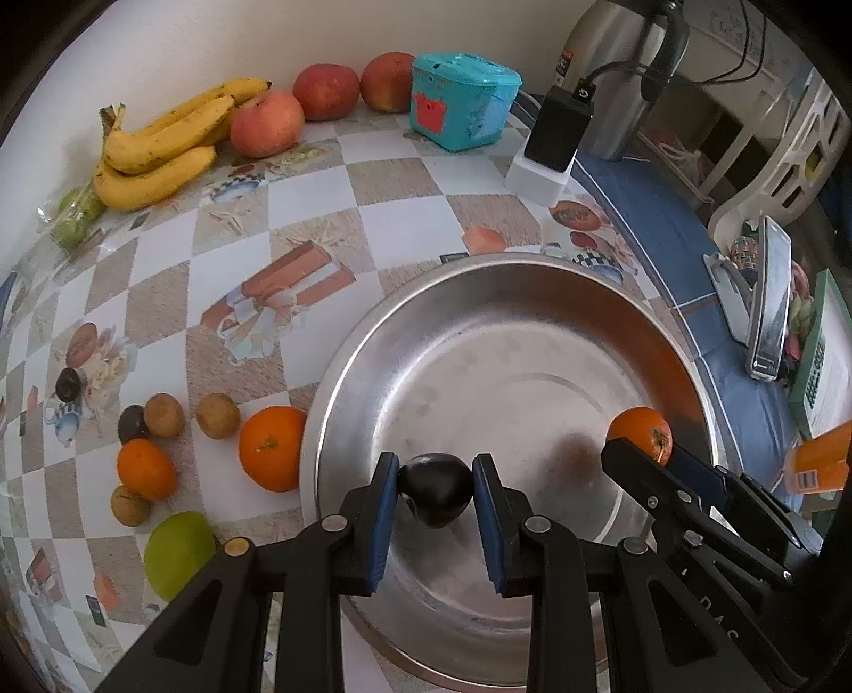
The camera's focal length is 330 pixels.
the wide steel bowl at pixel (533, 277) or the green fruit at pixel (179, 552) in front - the green fruit
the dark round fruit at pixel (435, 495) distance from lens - 11.1cm
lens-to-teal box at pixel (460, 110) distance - 20.8cm
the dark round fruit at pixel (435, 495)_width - 2.7cm
